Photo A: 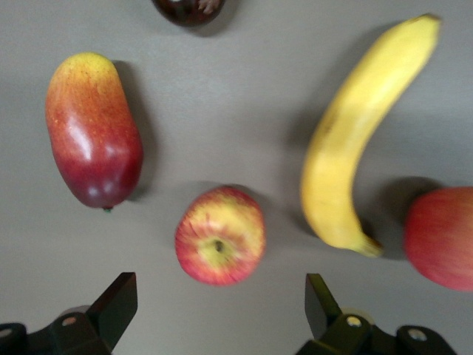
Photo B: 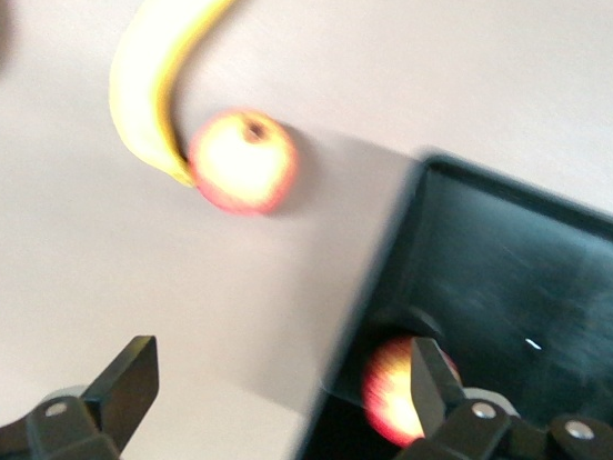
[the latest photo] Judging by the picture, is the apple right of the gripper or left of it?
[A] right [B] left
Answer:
B
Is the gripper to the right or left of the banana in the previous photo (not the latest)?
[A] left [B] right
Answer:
A
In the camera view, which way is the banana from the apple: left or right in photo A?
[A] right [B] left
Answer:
A
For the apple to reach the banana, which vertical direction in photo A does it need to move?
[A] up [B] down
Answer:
A
